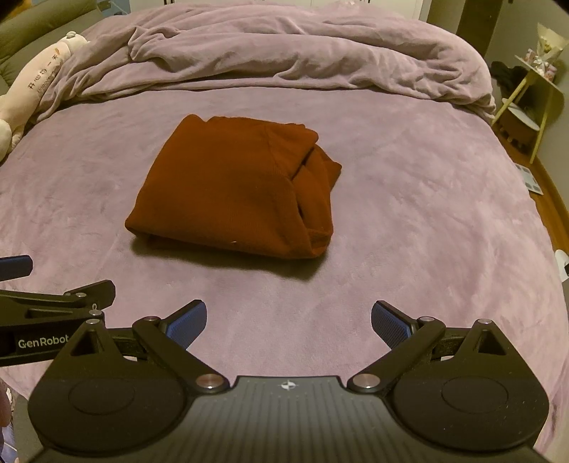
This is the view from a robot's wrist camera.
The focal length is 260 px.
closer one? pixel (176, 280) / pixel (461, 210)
pixel (176, 280)
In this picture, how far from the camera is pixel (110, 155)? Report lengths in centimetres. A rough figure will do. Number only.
41
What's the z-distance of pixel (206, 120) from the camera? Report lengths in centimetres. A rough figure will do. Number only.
46
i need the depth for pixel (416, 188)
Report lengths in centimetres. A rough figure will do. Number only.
37
